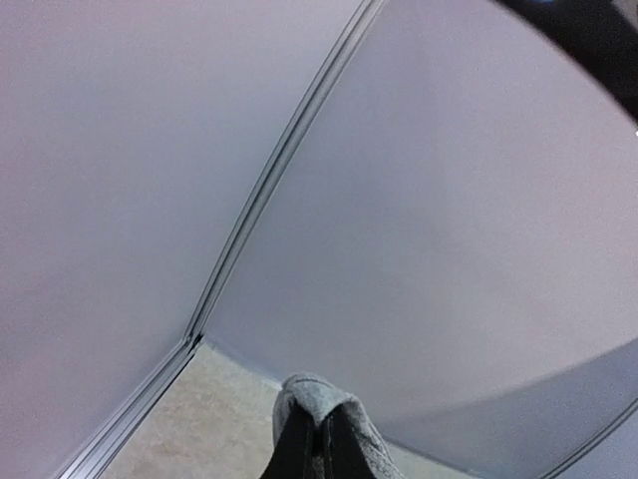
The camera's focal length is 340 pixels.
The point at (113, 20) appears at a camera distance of 136 millimetres.
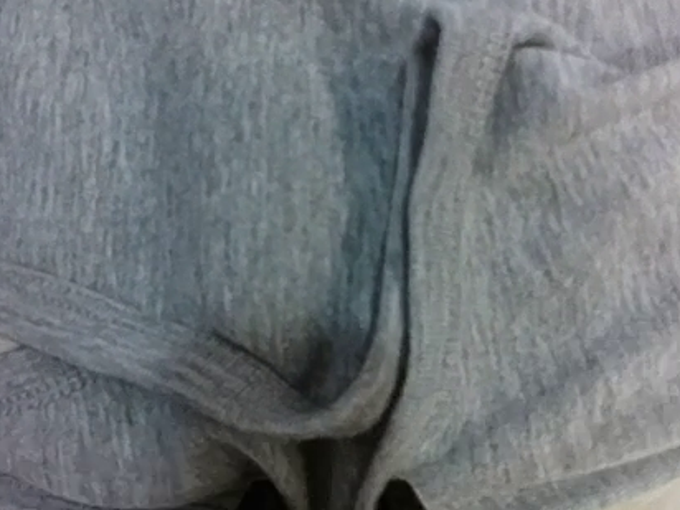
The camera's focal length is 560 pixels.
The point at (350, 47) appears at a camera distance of 105 millimetres.
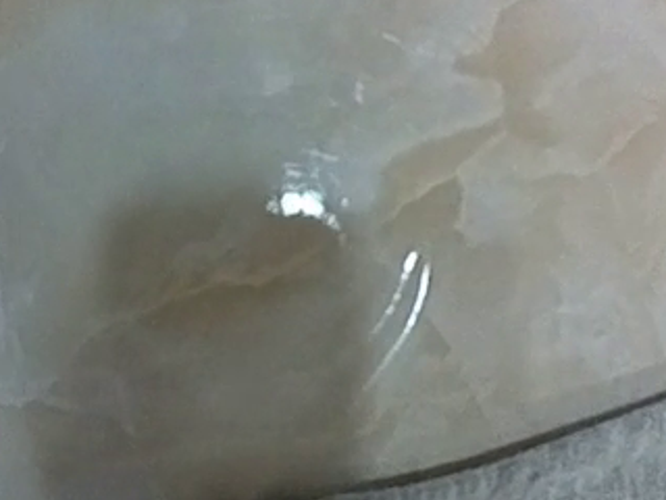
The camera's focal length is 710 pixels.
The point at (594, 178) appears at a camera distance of 106 millimetres.
